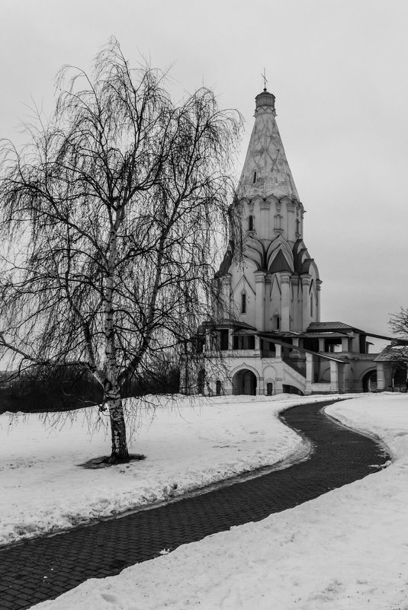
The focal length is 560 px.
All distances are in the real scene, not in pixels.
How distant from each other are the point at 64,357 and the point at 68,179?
399cm

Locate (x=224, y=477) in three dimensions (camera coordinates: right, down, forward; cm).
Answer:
(43, 362, 1181)

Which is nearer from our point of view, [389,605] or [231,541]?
[389,605]

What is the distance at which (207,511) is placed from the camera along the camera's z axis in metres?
8.77

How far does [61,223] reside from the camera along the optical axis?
41.0 feet

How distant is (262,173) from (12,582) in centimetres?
6391

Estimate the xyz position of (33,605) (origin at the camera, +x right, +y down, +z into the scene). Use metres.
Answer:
(-1.51, 2.67, 4.98)

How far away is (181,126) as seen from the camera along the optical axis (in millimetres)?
13562

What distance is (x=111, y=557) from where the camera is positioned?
648cm

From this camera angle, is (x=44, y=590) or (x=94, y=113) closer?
(x=44, y=590)

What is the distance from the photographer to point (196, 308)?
13.0 meters

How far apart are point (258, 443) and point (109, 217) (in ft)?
24.9

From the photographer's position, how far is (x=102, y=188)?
1271cm

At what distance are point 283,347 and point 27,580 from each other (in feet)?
187

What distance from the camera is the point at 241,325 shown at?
57688 millimetres

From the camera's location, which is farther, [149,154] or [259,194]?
[259,194]

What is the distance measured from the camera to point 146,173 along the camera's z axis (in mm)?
13141

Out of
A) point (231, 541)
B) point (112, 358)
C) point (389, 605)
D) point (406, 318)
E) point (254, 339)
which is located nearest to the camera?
point (389, 605)

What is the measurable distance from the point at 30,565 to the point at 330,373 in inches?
2113

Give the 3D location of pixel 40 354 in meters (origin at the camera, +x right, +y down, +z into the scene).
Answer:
(-3.52, 1.07, 12.12)

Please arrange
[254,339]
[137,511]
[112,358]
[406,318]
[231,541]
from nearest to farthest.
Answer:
[231,541] < [137,511] < [112,358] < [406,318] < [254,339]

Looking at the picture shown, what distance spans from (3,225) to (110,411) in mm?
4852

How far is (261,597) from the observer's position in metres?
4.98
